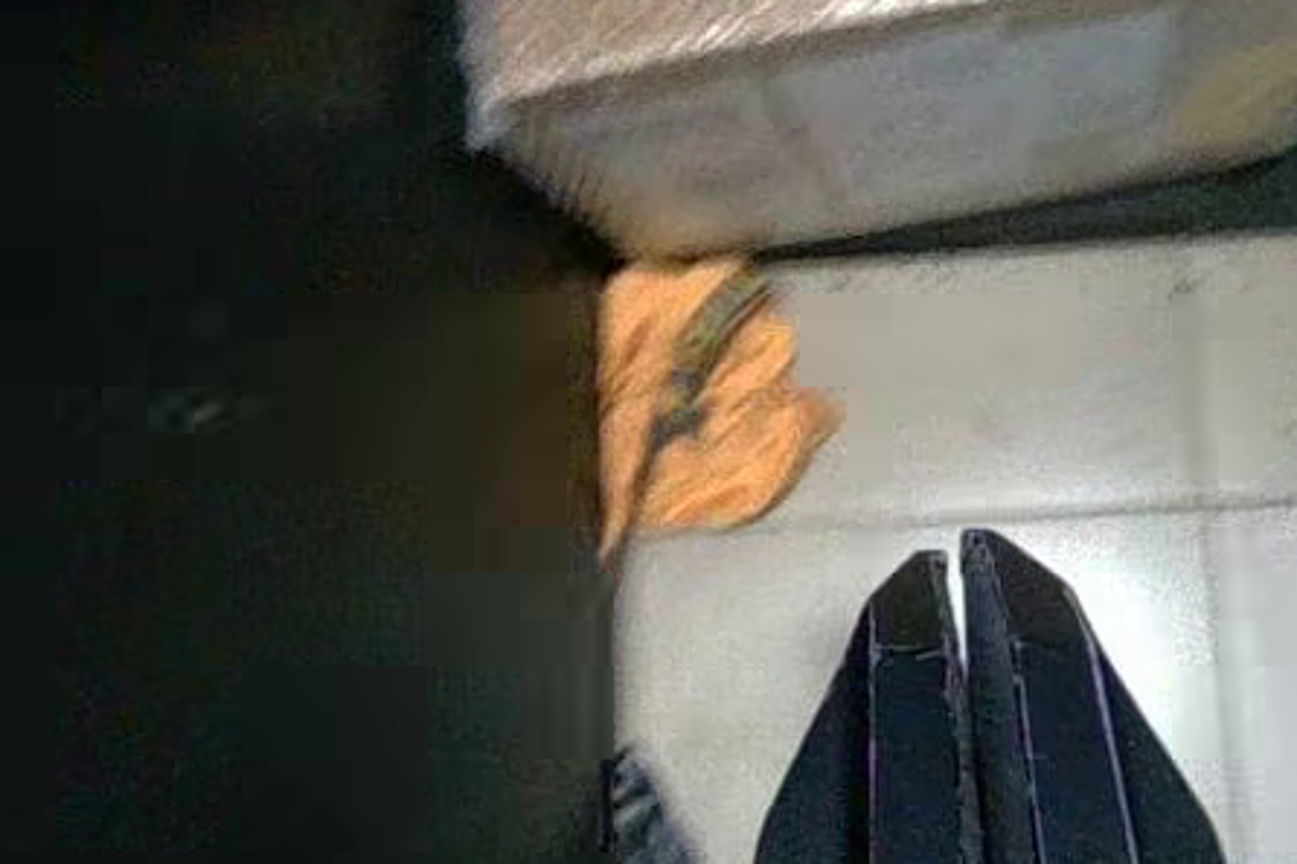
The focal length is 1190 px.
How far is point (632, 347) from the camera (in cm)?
75.9
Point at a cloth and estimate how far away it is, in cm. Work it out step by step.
Position in the image: (725, 469)
Edge pixels: (603, 408), (830, 404)
Size in pixels = √((830 − 603)² + (408 − 404)²) = 227 px
True size ≈ 14.6 cm
Depth = focal length × true size ÷ size in pixels = 1190 × 14.6 ÷ 227 = 76.5 cm
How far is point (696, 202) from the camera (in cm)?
66.6
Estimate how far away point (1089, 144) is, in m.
0.666
